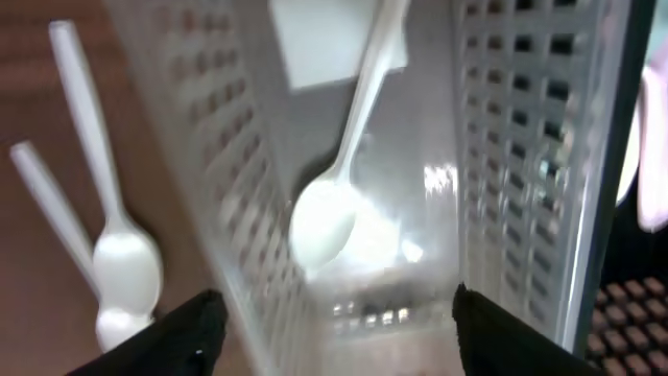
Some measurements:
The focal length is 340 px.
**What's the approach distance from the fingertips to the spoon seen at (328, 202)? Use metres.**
Around 0.098 metres to go.

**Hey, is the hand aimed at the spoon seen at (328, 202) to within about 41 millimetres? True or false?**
True.

